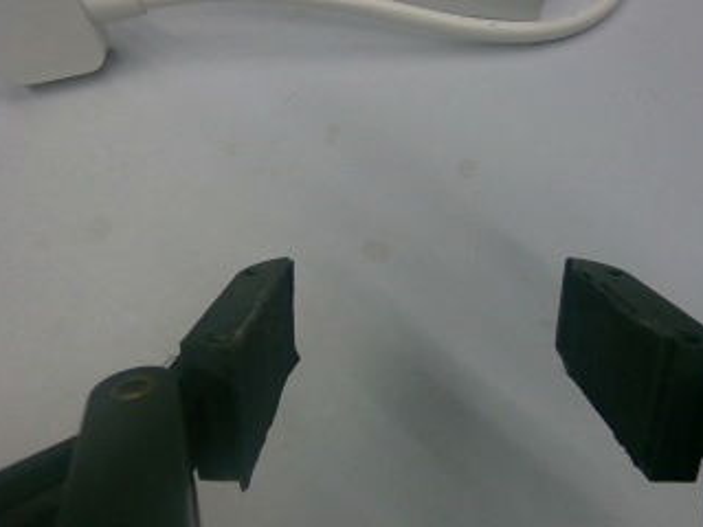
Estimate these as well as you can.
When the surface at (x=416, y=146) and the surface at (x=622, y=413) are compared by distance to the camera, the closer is the surface at (x=622, y=413).
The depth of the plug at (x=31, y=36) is 16.0 centimeters.
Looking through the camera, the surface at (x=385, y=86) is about 17.2 centimeters away.
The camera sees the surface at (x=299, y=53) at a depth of 17.7 centimeters.
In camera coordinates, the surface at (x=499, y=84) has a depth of 17.0 centimeters.
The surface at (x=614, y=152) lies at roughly 16.0 centimeters from the camera.
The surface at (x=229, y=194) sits 16.0 centimeters from the camera.
